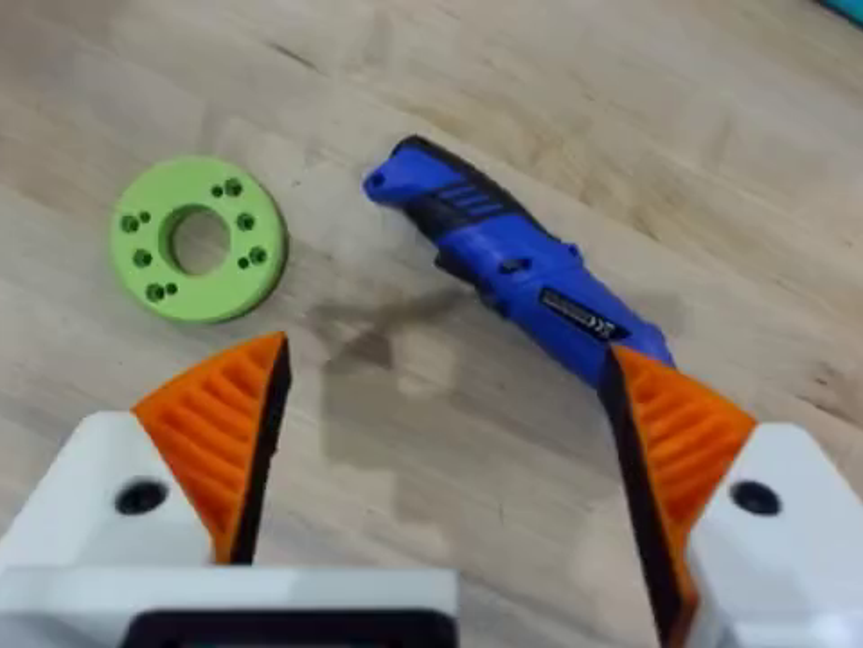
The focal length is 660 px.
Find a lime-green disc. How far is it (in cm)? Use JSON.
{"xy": [198, 242], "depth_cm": 32.9}
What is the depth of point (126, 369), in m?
0.334
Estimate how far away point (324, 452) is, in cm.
35.0
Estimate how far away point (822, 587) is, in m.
0.082
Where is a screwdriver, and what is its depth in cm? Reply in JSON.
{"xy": [513, 270], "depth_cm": 29.7}
